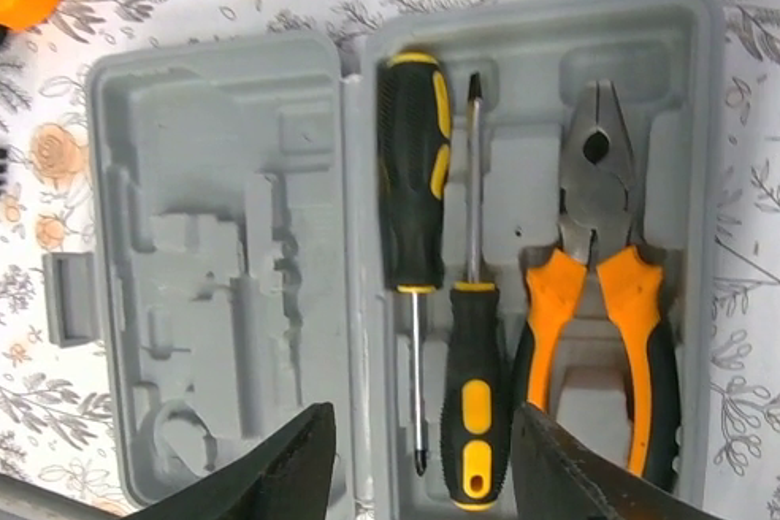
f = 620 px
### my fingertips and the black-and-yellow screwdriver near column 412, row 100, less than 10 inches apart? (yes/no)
Yes

